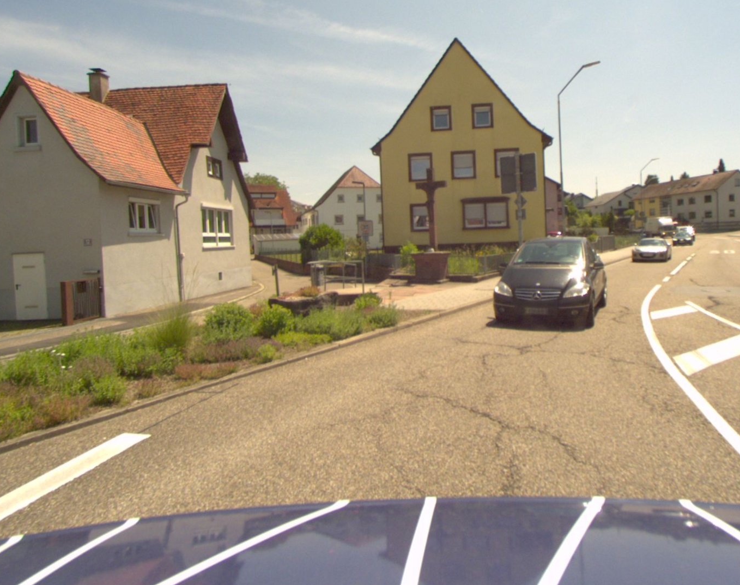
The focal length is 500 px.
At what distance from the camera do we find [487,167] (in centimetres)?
2658

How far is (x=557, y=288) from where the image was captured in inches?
349

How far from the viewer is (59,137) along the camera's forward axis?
50.3ft

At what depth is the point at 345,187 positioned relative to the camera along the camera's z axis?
7773 cm

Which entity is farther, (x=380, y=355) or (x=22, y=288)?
(x=22, y=288)

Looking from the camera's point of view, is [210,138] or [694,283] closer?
[694,283]

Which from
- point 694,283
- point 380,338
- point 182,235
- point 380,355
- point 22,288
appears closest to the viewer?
point 380,355

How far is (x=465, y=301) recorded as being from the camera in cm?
1240

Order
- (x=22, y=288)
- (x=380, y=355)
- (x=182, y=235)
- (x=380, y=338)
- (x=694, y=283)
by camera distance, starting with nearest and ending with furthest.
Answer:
(x=380, y=355) → (x=380, y=338) → (x=694, y=283) → (x=22, y=288) → (x=182, y=235)

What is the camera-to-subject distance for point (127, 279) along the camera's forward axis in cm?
1682

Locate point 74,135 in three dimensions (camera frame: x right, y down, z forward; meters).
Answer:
(-8.77, -4.82, 15.96)

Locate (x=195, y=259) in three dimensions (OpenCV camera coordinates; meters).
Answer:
(-6.69, -1.41, 20.77)

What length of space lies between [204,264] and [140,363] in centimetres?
1552

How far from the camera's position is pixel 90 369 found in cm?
605

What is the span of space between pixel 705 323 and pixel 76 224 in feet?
54.7

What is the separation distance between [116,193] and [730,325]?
55.1ft

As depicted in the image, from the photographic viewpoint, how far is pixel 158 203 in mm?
18230

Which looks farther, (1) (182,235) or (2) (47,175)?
(1) (182,235)

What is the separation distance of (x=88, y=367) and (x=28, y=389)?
33.6 inches

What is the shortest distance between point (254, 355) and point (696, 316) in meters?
8.74

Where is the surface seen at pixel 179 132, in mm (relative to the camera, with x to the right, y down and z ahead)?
(-7535, -6549, 20813)

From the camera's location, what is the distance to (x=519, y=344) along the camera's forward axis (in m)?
7.89

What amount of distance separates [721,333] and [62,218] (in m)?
17.3
